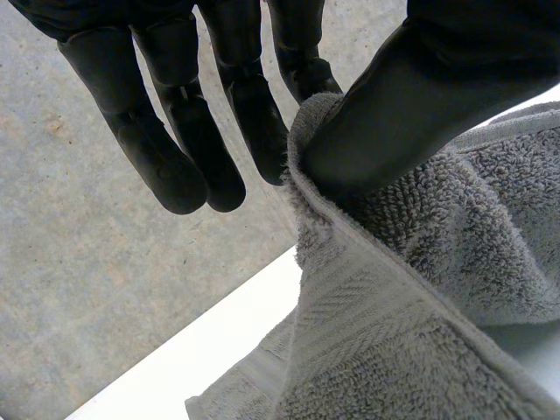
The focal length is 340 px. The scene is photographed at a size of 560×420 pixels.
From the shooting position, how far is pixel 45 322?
1.824ft

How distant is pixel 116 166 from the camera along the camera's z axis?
1.921ft

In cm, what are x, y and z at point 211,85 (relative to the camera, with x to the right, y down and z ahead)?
(-12.9, -23.7, 63.5)

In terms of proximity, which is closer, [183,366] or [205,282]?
[183,366]

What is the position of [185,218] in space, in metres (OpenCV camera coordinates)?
(-0.173, 0.010, 0.626)

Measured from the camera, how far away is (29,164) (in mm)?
543

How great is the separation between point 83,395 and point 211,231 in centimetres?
34.9

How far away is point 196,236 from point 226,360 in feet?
0.79

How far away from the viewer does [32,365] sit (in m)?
0.55

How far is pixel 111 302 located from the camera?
588mm

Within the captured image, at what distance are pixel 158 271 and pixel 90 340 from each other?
15.8 centimetres

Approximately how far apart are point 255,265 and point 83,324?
312 millimetres

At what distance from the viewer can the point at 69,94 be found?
56.0 cm

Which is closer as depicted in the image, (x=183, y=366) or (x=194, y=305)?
(x=183, y=366)

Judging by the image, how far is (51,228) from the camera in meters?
0.56

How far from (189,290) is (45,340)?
0.24 meters

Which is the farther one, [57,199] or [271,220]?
[271,220]

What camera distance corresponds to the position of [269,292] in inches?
22.58

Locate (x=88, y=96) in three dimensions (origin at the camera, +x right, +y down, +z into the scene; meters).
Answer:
(-0.321, -0.195, 0.570)

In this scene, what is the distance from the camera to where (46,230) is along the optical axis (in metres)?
0.55

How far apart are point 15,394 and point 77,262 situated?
0.739 feet
